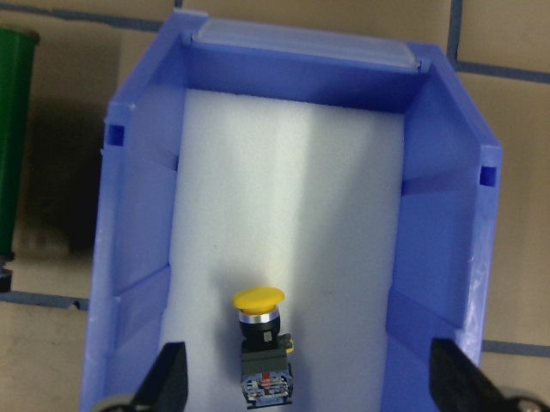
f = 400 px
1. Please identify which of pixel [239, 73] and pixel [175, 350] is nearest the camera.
pixel [175, 350]
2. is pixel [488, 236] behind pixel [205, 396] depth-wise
no
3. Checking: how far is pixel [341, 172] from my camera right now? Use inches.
12.2
